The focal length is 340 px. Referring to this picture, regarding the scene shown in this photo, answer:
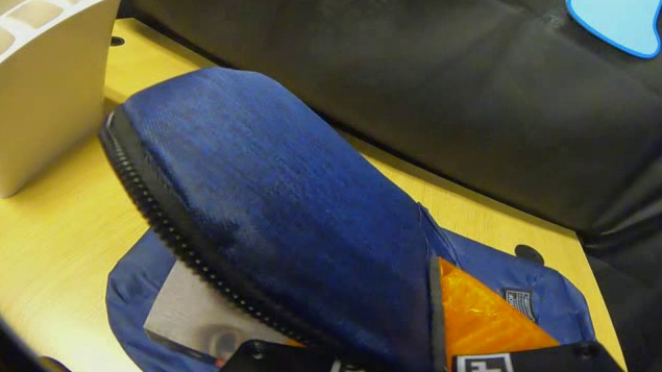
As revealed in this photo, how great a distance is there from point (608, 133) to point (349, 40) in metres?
0.405

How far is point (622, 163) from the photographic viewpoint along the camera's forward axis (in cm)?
37.0

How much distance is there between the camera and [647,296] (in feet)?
1.712

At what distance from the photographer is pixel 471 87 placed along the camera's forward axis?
1.262ft

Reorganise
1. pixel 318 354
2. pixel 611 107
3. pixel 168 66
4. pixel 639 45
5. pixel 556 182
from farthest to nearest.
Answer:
pixel 168 66, pixel 556 182, pixel 611 107, pixel 639 45, pixel 318 354

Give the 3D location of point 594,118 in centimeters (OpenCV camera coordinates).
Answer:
(35.9, -9.3, 34.7)

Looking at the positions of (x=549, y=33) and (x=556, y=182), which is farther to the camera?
(x=556, y=182)

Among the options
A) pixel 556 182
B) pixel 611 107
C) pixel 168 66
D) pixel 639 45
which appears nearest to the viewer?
pixel 639 45

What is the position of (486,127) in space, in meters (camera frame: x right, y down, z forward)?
(0.211, -0.088, 0.414)

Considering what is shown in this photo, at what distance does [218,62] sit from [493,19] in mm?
445

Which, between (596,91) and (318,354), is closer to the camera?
(318,354)

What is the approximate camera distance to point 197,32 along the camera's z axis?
486mm

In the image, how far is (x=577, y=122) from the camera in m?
0.360

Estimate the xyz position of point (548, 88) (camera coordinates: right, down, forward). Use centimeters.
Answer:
(27.9, -13.8, 34.7)

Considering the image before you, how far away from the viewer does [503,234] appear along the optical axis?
0.437 meters

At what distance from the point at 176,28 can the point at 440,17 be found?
1.504 ft

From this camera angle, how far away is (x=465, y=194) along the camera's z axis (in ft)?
1.641

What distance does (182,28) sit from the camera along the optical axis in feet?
1.613

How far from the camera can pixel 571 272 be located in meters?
0.399

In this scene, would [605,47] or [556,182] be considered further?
[556,182]

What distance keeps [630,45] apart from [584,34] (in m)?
0.075

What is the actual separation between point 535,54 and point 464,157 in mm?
198

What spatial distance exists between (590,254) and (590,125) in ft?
1.097
